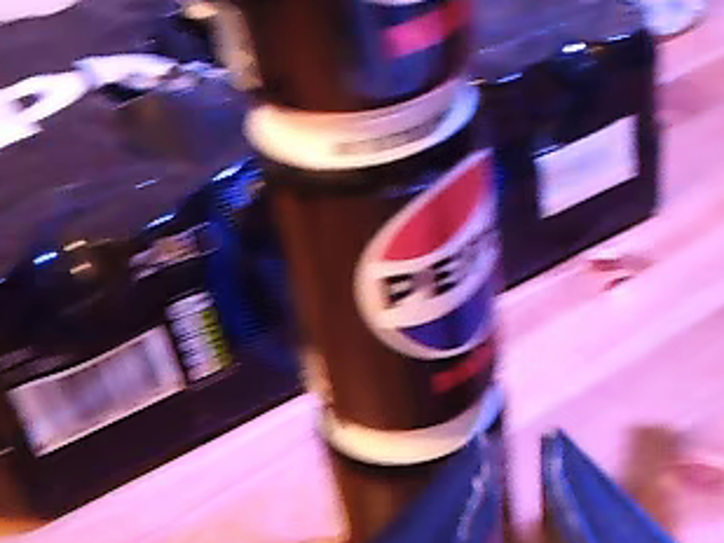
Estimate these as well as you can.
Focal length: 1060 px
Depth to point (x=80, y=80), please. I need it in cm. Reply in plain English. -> It's roughly 54 centimeters from the lens.
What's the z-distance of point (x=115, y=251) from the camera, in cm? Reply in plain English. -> 44 centimeters from the camera.
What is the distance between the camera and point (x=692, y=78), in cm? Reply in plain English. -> I'd estimate 71 centimeters.
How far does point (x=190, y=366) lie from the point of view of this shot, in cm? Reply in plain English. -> Roughly 48 centimeters.
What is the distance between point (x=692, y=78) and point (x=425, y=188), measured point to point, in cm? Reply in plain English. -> Looks like 50 centimeters.
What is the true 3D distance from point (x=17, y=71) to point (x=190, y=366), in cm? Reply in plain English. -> Roughly 19 centimeters in a straight line.
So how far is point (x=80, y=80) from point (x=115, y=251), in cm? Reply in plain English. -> Roughly 14 centimeters in a straight line.
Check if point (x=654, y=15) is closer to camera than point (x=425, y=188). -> No
